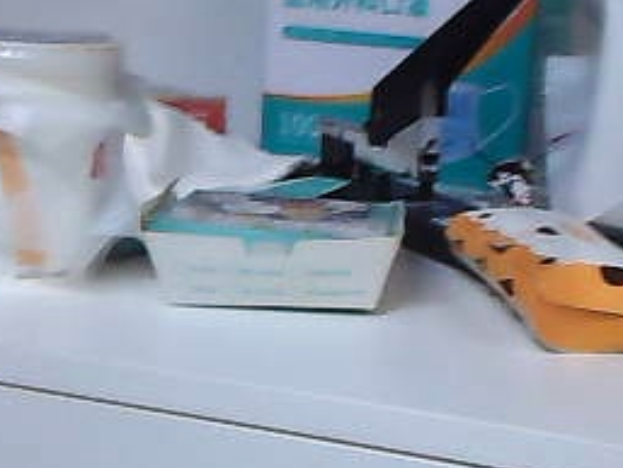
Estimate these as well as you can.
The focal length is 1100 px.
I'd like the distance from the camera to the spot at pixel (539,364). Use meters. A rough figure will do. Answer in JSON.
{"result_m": 0.50}
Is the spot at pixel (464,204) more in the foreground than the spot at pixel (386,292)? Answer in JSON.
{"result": false}
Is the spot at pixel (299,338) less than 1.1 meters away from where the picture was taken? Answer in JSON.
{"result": true}
